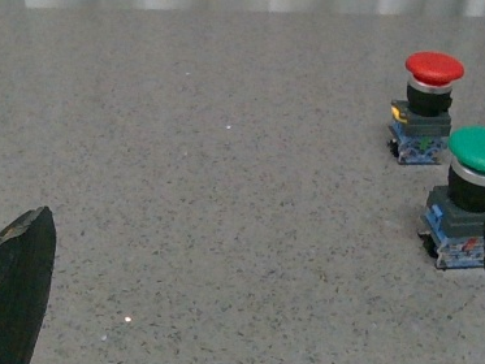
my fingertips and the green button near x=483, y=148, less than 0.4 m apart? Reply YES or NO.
YES.
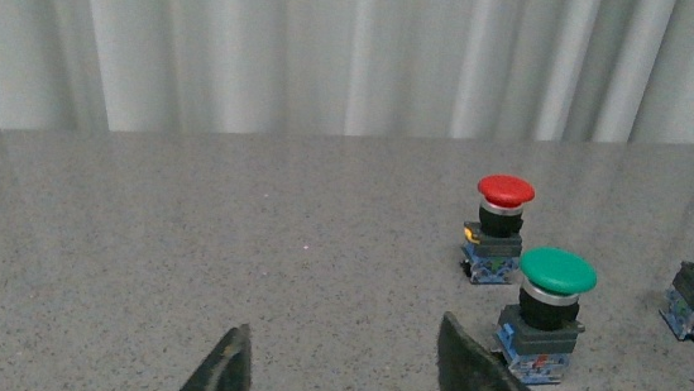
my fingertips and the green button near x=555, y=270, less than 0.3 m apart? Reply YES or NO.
YES.
